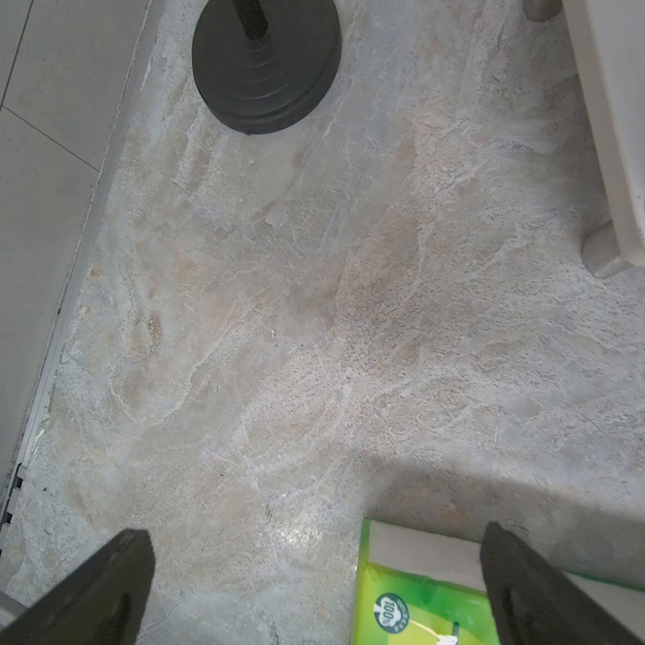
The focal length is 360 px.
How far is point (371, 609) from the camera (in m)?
0.167
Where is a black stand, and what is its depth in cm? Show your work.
Position in the image: (266, 55)
Edges: (192, 67), (337, 67)
Apparent size = 337 - 192 = 145 px
Real size ≈ 10.7 cm
Depth = focal length · real size / apparent size = 360 · 10.7 / 145 = 26.6 cm
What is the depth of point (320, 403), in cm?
24.3
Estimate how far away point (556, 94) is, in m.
0.227
